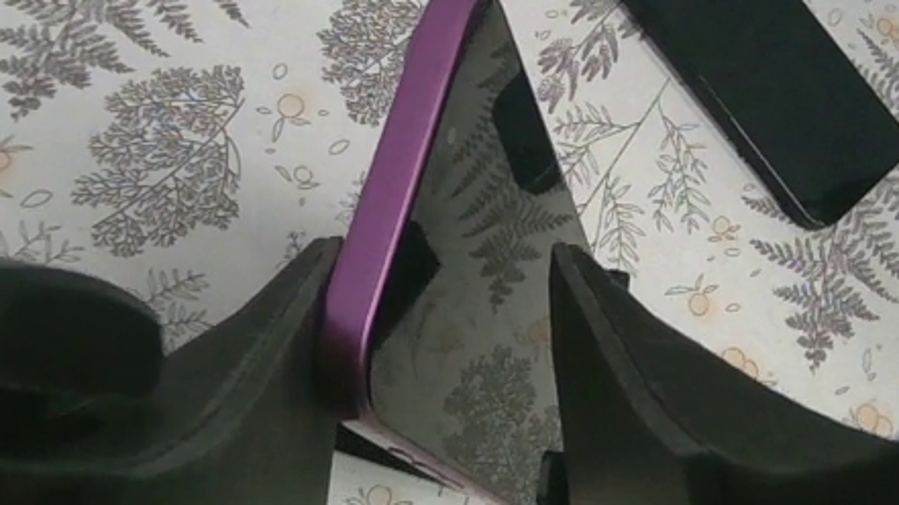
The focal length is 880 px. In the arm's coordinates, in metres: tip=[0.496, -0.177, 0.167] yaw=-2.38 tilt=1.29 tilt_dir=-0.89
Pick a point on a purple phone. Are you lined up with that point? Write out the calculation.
Purple phone: at (439, 373)
Going straight down, the gripper lands at: (452, 257)
Error right in the image ≈ -0.003 m
Error up in the image ≈ -0.021 m
Image right, in the arm's axes = (cos(yaw), sin(yaw)) = (cos(-2.38), sin(-2.38)) = (-0.724, -0.690)
Image up, in the arm's axes = (-sin(yaw), cos(yaw)) = (0.690, -0.724)
Move = error right × image right + error up × image up = -0.003 × (-0.724, -0.690) + (-0.021) × (0.690, -0.724) = (-0.012, 0.017) m
New position = tip + move = (0.496, -0.177) + (-0.012, 0.017) = (0.484, -0.160) m
Length of the move = √((-0.012)² + 0.017²) = 0.021 m
Lined up (within 0.02 m)? 0.021 ≥ 0.02, so no
